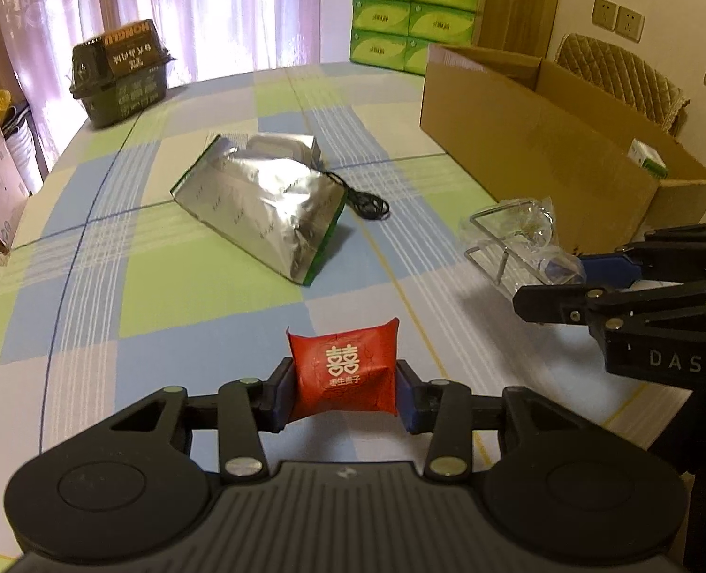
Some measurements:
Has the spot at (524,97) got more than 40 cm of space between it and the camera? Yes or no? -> No
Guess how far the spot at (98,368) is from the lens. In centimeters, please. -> Its depth is about 20.0 cm.
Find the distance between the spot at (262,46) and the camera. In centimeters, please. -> Approximately 123.7 cm.
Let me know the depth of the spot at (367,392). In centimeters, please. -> Maybe 14.1 cm.
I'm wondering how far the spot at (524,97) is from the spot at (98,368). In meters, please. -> My estimate is 0.409 m.
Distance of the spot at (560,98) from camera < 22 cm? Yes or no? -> No
